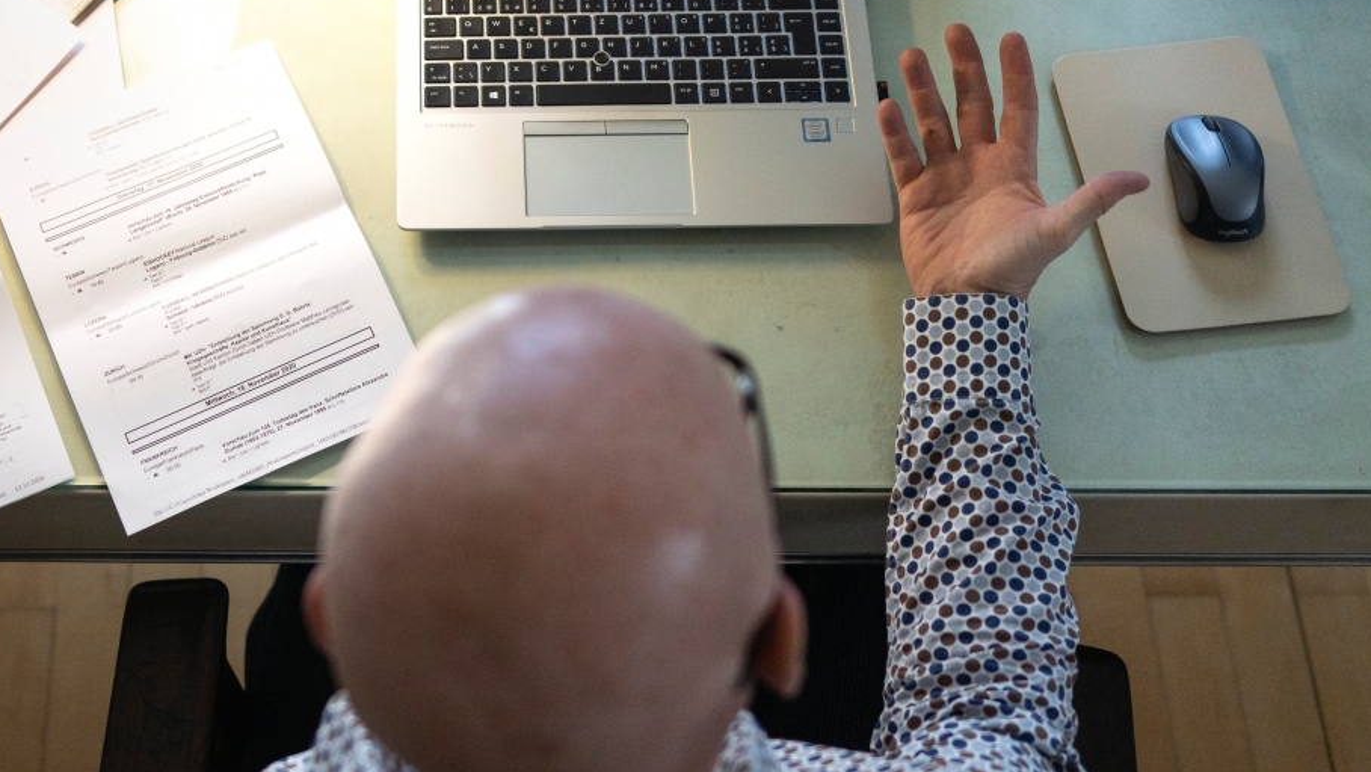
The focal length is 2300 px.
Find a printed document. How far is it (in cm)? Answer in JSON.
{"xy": [200, 278], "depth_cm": 145.0}
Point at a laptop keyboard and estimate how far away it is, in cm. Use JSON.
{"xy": [628, 43], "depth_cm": 151.1}
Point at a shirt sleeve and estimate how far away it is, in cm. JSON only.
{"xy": [976, 553], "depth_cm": 132.0}
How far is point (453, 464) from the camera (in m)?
0.98
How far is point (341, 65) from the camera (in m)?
1.54
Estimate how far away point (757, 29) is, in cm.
151.7
